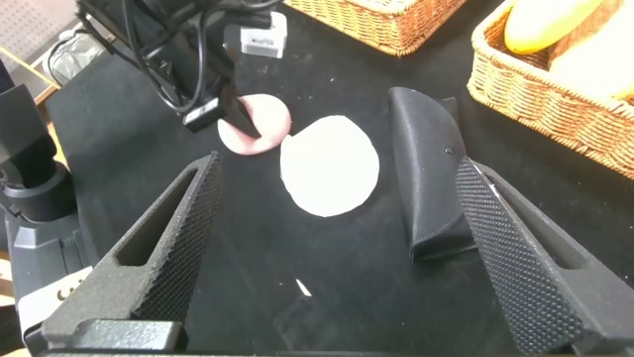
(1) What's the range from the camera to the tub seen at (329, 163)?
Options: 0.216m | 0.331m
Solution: 0.331m
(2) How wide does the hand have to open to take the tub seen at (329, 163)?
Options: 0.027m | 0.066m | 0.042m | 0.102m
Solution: 0.102m
